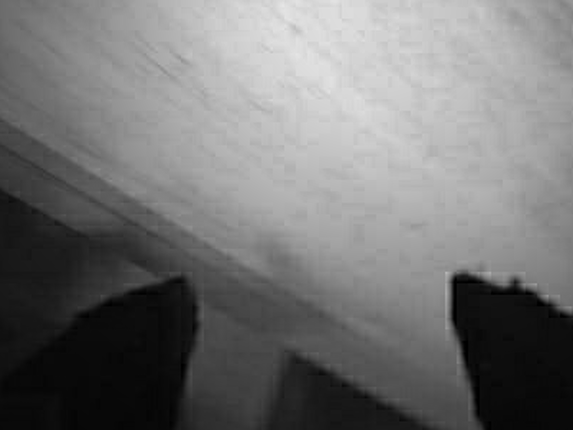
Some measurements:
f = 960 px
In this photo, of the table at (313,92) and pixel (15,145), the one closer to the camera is pixel (15,145).
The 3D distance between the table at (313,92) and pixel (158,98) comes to 14 centimeters.
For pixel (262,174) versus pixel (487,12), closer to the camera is pixel (262,174).
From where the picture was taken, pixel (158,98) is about 63 centimeters away.
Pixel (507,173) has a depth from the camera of 83 centimeters.
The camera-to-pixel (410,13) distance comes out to 82 centimeters.
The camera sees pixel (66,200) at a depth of 61 centimeters.
